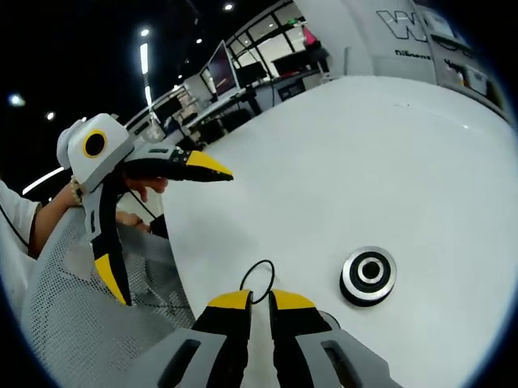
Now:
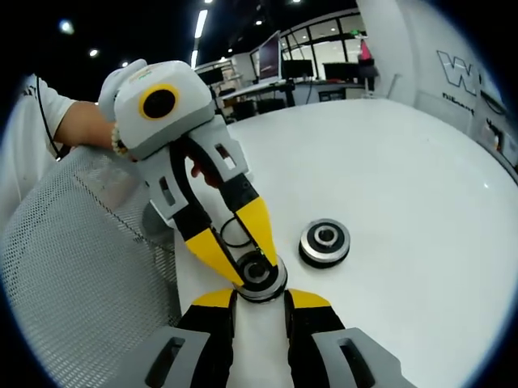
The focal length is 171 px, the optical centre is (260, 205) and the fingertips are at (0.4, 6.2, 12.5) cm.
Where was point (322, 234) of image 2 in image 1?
[366, 270]
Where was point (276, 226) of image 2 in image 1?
[304, 268]
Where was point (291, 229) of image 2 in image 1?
[324, 265]
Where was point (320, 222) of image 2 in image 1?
[359, 254]
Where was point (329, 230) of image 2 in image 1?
[372, 263]
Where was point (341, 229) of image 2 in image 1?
[384, 257]
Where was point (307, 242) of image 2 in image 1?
[350, 282]
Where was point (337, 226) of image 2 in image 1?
[379, 254]
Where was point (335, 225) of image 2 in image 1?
[376, 252]
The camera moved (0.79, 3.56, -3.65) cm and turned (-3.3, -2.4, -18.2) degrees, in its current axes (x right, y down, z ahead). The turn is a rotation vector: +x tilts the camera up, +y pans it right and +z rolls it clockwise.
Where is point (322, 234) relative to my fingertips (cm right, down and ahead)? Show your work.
In image 1: (366, 270)
Lens distortion: too large to triangulate
Depth by eye ~ 13.3 cm
Right of the camera ~ 5.1 cm
Down from the camera ~ 2.4 cm
From the fingertips = (right, down, depth) - fingertips = (5.1, 2.4, 13.3) - (0.4, 6.2, 12.5) = (4.7, -3.8, 0.8) cm
Between the fingers? no
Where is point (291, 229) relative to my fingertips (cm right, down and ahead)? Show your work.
In image 1: (324, 265)
Lens distortion: too large to triangulate
Depth by eye ~ 16.6 cm
Right of the camera = (x - centre x) * depth / focal length = (291 - 260) * 16.6 / 171 = 3.0 cm
Down from the camera = (y - centre y) * depth / focal length = (229 - 205) * 16.6 / 171 = 2.3 cm
From the fingertips = (right, down, depth) - fingertips = (3.0, 2.3, 16.6) - (0.4, 6.2, 12.5) = (2.6, -3.9, 4.1) cm
Between the fingers? no
